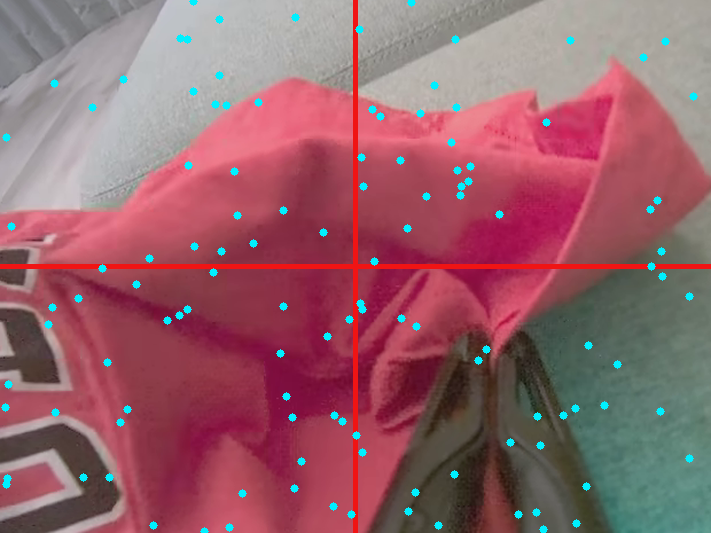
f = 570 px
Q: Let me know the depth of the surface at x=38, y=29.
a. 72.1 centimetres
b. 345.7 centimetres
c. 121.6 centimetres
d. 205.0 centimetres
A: b.
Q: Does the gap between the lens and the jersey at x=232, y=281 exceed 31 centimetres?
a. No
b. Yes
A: a.
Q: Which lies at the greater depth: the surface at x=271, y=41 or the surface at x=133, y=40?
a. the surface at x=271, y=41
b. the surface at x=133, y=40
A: b.
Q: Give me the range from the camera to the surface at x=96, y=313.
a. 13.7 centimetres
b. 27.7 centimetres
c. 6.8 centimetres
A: a.
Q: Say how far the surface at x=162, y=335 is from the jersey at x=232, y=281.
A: 2.0 centimetres
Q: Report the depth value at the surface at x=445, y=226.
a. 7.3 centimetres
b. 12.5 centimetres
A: b.
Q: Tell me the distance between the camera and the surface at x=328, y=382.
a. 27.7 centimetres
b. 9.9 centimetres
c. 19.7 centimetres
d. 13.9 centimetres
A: d.
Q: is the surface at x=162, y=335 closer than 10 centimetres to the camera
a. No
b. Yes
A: a.
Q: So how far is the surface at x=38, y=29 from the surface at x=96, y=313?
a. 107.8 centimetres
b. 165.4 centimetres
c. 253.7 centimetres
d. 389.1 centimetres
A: d.
